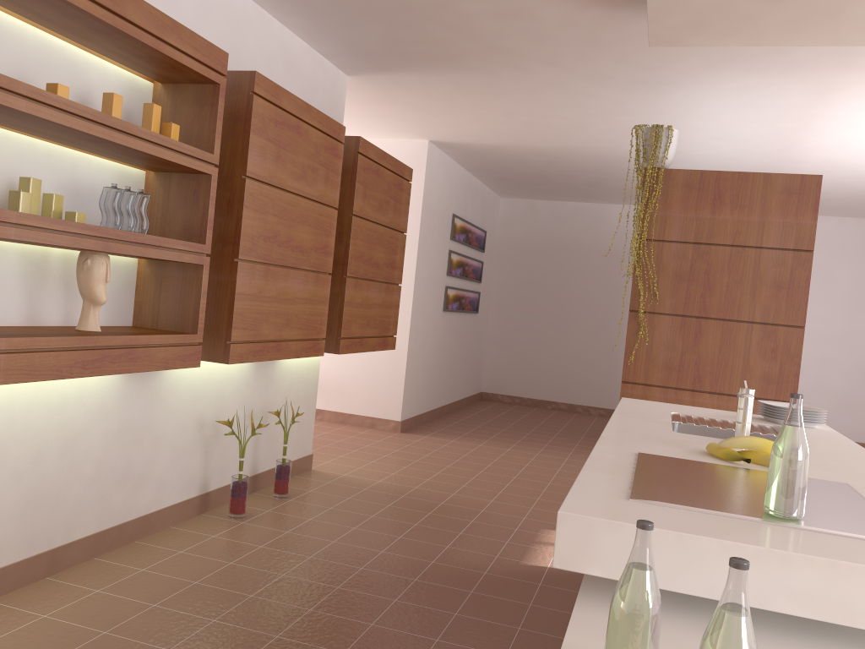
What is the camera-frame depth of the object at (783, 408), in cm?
299.0
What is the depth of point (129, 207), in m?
2.587
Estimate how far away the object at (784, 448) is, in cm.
140.7
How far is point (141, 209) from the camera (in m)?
2.632
